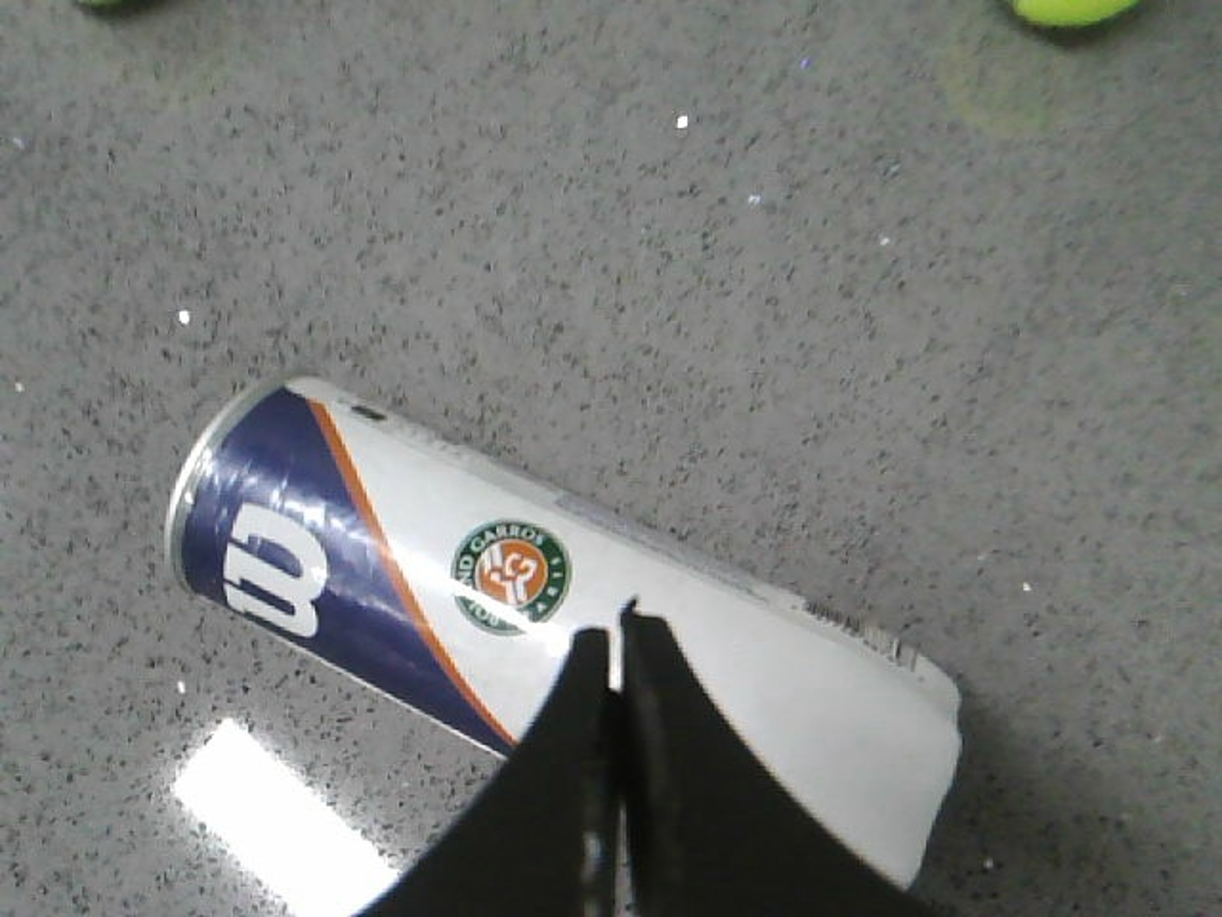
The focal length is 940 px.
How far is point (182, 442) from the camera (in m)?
0.338
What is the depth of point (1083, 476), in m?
0.318
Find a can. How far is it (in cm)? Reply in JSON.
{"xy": [401, 554], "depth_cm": 23.6}
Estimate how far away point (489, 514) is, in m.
0.243
